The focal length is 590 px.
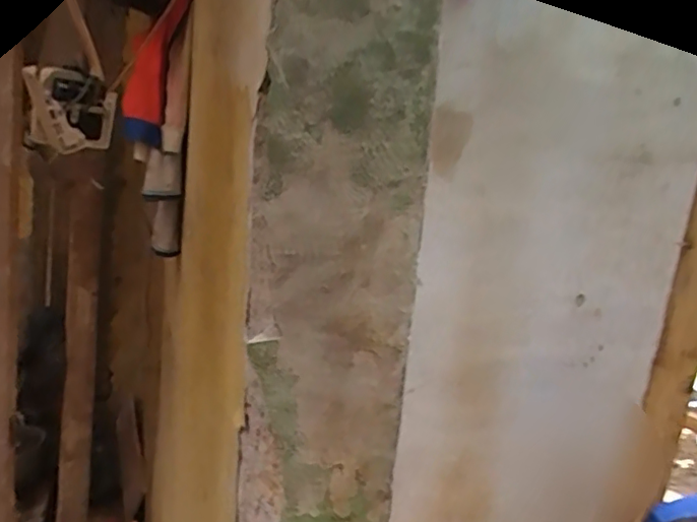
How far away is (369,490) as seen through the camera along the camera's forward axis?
43.7 centimetres

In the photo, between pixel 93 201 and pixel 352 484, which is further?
pixel 93 201

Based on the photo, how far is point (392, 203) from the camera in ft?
1.32

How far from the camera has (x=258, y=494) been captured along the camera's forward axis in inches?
21.32

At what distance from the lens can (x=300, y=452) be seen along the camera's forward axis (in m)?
0.41

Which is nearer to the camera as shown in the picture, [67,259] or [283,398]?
[283,398]

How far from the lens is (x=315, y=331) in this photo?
0.40m

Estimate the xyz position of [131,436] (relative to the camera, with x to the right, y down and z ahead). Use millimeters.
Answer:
(-858, 693, 2313)

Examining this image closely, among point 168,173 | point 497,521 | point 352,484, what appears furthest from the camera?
point 497,521

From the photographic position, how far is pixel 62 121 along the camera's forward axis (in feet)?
2.00

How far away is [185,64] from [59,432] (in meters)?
0.95

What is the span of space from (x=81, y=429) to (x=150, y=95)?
2.827ft

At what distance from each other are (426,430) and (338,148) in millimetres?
1081

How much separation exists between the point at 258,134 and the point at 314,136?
0.16m

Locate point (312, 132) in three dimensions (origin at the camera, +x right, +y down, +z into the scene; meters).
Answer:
(-0.023, -0.081, 0.371)

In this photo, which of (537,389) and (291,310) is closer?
(291,310)

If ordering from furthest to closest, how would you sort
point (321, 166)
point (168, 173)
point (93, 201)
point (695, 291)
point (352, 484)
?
point (93, 201) > point (168, 173) > point (695, 291) > point (352, 484) > point (321, 166)

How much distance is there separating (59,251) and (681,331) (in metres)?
1.26

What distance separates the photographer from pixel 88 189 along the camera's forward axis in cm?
130.3

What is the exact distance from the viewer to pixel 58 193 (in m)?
1.31

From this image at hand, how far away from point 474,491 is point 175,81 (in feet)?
3.81

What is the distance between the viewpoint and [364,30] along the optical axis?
374 millimetres

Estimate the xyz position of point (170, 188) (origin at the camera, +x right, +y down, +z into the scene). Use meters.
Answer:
(-0.323, -0.132, 1.060)
